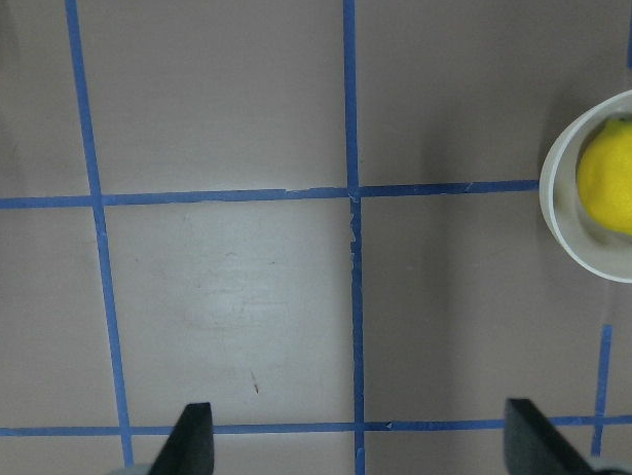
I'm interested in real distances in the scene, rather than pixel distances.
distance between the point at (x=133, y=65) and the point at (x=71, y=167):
11 centimetres
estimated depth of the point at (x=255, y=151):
43 centimetres
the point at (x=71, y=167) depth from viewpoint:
44 centimetres
